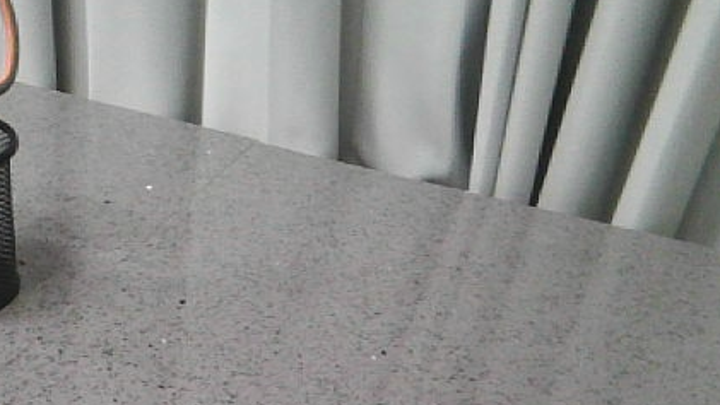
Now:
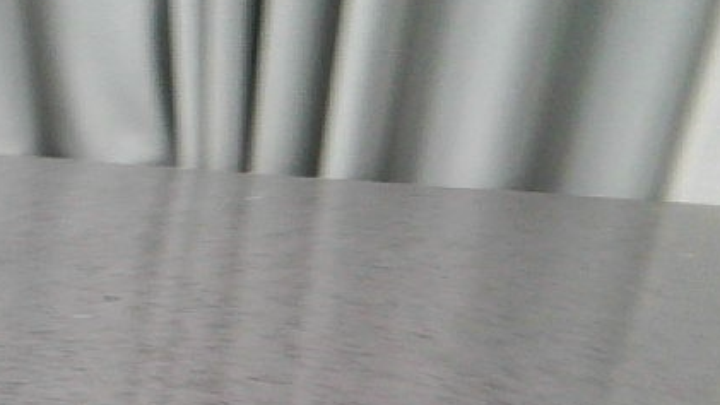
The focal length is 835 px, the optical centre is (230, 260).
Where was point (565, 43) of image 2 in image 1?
out of view
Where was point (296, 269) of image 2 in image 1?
[557, 351]
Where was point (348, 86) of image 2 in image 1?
[660, 139]
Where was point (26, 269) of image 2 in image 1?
[311, 306]
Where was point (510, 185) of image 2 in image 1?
out of view
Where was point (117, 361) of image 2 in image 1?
out of view
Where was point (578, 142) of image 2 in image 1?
out of view
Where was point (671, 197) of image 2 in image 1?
out of view
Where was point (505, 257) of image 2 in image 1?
out of view
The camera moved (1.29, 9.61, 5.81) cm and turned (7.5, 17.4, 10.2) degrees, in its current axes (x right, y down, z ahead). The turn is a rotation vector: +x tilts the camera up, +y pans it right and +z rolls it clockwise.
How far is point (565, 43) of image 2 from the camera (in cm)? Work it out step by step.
Same point in image 1: out of view, so can't triangulate
Depth ≈ 65.9 cm
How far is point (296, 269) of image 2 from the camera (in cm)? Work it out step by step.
Same point in image 1: (557, 351)
Lens distortion: small
Without the rotation = (557, 351) rotated by (-7.5, -17.4, -10.2) degrees = (312, 419)
Shift in y = 419 - 269 = 150 px
Pixels from centre = 419 - 260 = 159 px
Depth = (focal length · move down - pixels from centre · move ahead) / shift = (835 · 9.61 - 159 · 5.81) / 150 = (8024.35 - 923.79) / 150 = 7100.56 / 150 = 47.3 cm
